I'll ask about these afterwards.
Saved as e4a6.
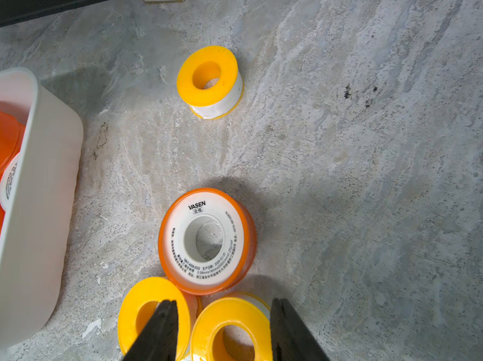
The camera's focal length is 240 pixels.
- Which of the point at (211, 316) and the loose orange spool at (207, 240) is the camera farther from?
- the loose orange spool at (207, 240)
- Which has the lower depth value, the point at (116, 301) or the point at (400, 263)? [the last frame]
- the point at (400, 263)
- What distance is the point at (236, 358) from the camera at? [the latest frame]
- 164 mm
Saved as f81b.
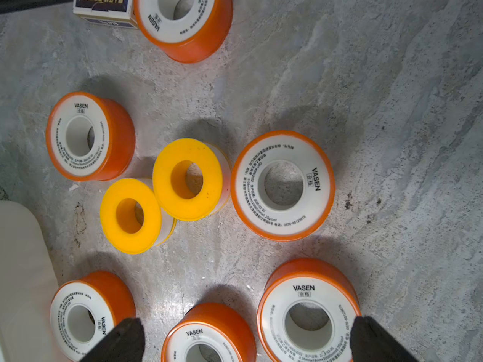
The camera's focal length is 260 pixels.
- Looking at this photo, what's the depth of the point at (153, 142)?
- 221 mm
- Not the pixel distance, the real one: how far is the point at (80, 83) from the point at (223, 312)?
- 227 mm
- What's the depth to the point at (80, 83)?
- 238 mm
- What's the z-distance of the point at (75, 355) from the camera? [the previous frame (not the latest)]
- 188 mm
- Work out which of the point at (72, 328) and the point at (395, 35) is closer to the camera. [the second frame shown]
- the point at (395, 35)
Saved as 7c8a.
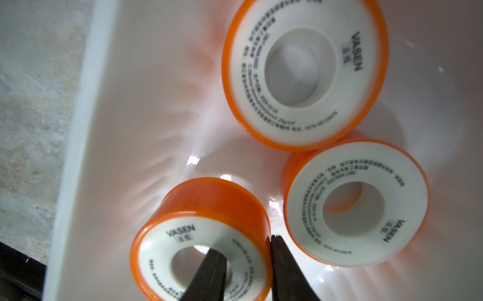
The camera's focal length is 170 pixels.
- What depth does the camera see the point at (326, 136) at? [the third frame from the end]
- 191 mm
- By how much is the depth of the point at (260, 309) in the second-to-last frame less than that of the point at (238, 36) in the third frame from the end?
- 58 mm
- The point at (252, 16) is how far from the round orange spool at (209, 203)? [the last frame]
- 76 mm
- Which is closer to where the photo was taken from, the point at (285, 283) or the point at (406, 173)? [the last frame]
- the point at (285, 283)
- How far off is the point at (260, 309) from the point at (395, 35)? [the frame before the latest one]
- 192 mm
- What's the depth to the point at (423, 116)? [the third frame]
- 99 mm
